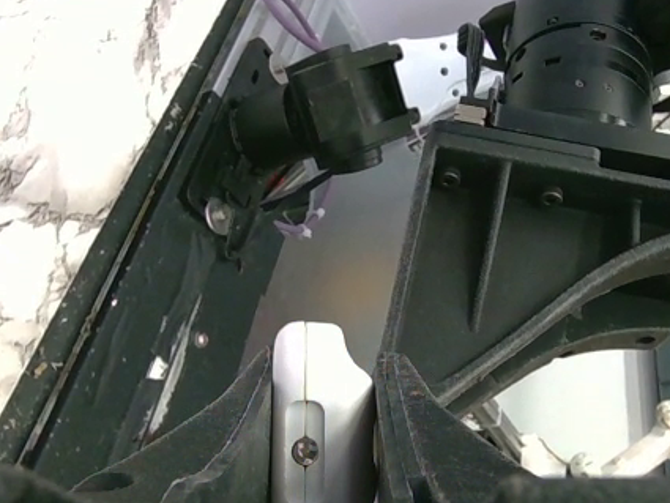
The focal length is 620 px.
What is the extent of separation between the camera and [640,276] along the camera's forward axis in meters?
0.173

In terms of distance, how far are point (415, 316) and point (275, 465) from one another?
0.095 metres

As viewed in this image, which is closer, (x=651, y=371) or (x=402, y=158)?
(x=402, y=158)

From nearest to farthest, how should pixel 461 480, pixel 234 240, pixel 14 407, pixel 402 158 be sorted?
pixel 461 480, pixel 14 407, pixel 234 240, pixel 402 158

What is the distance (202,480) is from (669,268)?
153mm

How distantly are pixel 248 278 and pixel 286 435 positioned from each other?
42.3cm

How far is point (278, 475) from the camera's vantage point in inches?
3.01

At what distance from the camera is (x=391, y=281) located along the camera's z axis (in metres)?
0.736

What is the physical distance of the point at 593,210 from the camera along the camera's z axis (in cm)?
17.9

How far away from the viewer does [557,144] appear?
178 millimetres

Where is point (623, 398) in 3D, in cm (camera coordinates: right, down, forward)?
(95.3, 48.3, 196.4)

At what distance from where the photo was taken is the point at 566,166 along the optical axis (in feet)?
0.562

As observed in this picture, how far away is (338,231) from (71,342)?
325 millimetres

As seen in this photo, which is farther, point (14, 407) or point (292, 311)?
point (292, 311)

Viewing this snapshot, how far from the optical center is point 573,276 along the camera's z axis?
0.567ft

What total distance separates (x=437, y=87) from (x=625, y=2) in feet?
0.762

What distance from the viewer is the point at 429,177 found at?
0.587 feet

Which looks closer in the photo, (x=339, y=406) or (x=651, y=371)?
(x=339, y=406)

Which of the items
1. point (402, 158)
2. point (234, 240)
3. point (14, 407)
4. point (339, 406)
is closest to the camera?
point (339, 406)

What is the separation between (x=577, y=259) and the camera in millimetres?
175

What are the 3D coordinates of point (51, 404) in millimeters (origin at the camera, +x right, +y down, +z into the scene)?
(-162, 87, 353)

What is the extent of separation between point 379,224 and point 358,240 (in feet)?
0.193

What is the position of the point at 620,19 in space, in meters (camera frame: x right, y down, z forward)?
(0.104, -0.084, 0.224)
